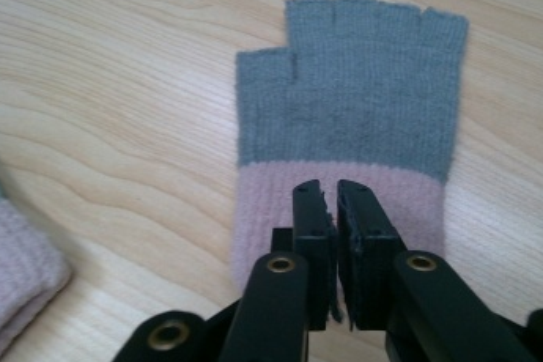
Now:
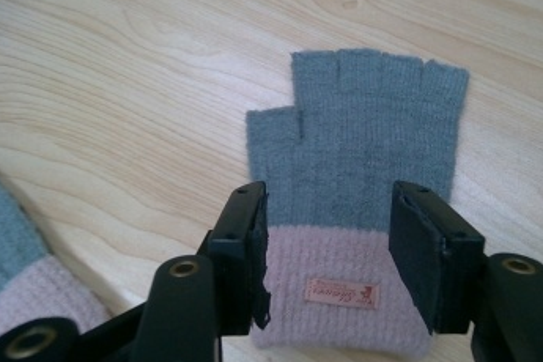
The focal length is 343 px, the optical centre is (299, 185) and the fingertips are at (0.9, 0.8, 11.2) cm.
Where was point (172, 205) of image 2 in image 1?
[150, 151]
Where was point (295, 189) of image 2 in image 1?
[287, 128]
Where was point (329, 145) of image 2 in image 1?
[325, 83]
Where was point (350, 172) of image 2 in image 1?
[348, 107]
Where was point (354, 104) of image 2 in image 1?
[351, 46]
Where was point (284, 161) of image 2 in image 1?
[275, 99]
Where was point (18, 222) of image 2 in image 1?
out of view
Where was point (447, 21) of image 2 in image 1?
out of view
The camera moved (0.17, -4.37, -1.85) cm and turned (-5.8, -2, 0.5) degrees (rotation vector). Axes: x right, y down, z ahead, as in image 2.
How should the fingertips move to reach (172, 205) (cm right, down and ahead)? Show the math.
Same point in image 1: (150, 151)
Lens distortion: small
Without the rotation = (150, 151) rotated by (5.8, 2, -0.5) degrees = (161, 117)
Parallax in y = 117 - 205 = -88 px
Pixels from centre = 117 - 185 = -68 px
Depth = (focal length × move down - pixels from centre × move ahead) / parallax = (343 × (-4.37) - (-68) × (-1.85)) / (-88) = (-1498.91 - 125.8) / (-88) = -1624.71 / (-88) = 18.5 cm
Right of the camera = (x - centre x) × depth / focal length = (172 - 299) × 18.5 / 343 = -6.8 cm
Down from the camera = (y - centre y) × depth / focal length = (205 - 185) × 18.5 / 343 = 1.1 cm
Offset = (right, down, depth) - fingertips = (-6.8, 1.1, 18.5) - (0.9, 0.8, 11.2) = (-7.7, 0.3, 7.3) cm
Between the fingers? no
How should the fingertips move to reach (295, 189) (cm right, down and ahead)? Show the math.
Same point in image 1: (287, 128)
Lens distortion: small
Without the rotation = (287, 128) rotated by (5.8, 2, -0.5) degrees = (298, 92)
Parallax in y = 92 - 189 = -97 px
Pixels from centre = 92 - 185 = -93 px
Depth = (focal length × move down - pixels from centre × move ahead) / parallax = (343 × (-4.37) - (-93) × (-1.85)) / (-97) = (-1498.91 - 172.05) / (-97) = -1670.96 / (-97) = 17.2 cm
Right of the camera = (x - centre x) × depth / focal length = (295 - 299) × 17.2 / 343 = -0.2 cm
Down from the camera = (y - centre y) × depth / focal length = (189 - 185) × 17.2 / 343 = 0.2 cm
Offset = (right, down, depth) - fingertips = (-0.2, 0.2, 17.2) - (0.9, 0.8, 11.2) = (-1.1, -0.6, 6.0) cm
Between the fingers? no
